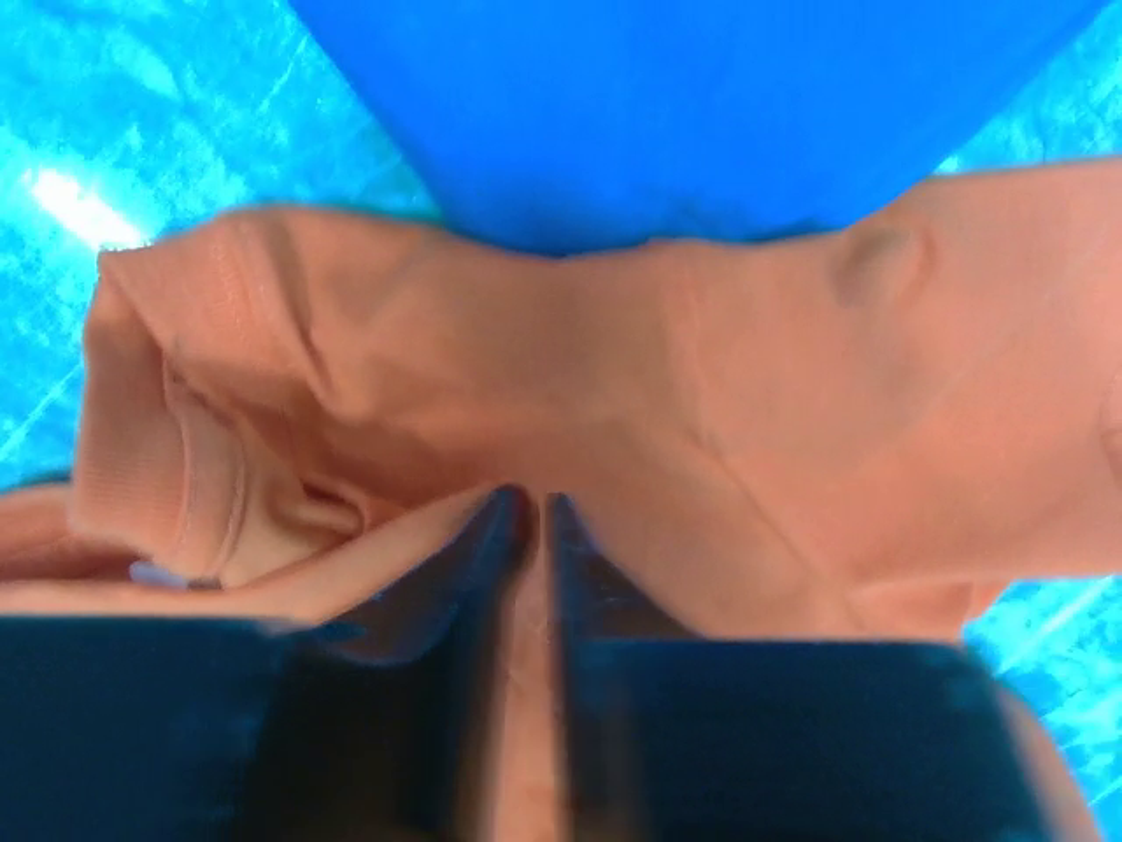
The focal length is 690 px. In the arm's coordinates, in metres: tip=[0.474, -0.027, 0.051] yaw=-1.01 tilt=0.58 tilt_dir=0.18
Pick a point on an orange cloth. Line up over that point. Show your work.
Orange cloth: pixel (819, 437)
Where the gripper would land: (513, 465)
Offset right in the image: about 0.079 m
Offset up in the image: about 0.005 m
Image right, in the arm's axes = (cos(yaw), sin(yaw)) = (cos(-1.01), sin(-1.01)) = (0.532, -0.847)
Image up, in the arm's axes = (-sin(yaw), cos(yaw)) = (0.847, 0.532)
Move = offset right * image right + offset up * image up = 0.079 * (0.532, -0.847) + 0.005 * (0.847, 0.532) = (0.046, -0.064) m
Target = tip + move = (0.474, -0.027) + (0.046, -0.064) = (0.520, -0.091) m
Length of the move = sqrt(0.046^2 + (-0.064)^2) = 0.079 m
Lined up before moving (within 0.02 m)? 0.079 >= 0.02, so no
